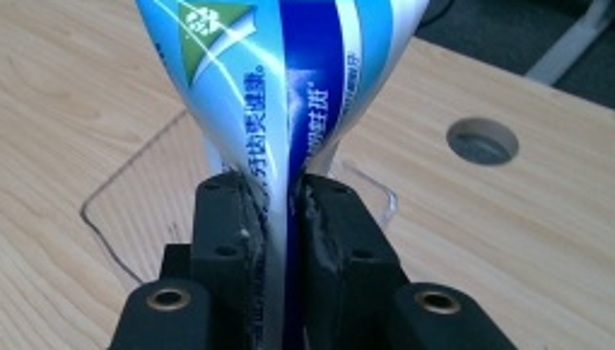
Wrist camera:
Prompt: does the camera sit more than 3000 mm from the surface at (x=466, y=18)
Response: no

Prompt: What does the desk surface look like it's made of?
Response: Wood or wood-look laminate

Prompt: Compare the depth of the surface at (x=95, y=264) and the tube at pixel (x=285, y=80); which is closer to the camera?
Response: tube at pixel (x=285, y=80)

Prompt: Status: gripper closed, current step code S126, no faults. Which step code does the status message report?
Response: The status message reports step code S126.

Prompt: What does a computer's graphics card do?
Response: It produces the images that are shown on the screen.

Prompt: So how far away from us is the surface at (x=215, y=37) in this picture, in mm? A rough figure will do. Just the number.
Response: 96

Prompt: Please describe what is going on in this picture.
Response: A black gripper is squeezing a blue and white tube with Chinese writing on it. Behind it, a clear tray sits on a light wood-look desk with a round hole in it.

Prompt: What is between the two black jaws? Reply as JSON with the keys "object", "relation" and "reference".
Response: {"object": "blue and white tube", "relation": "between", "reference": "black gripper jaws"}

